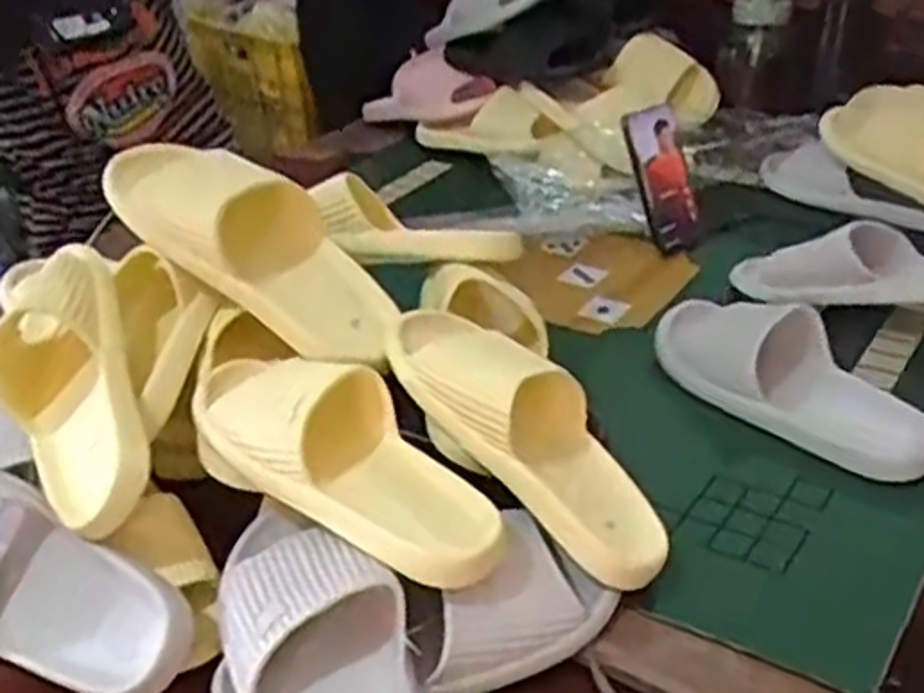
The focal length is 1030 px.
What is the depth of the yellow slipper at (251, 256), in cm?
77.4
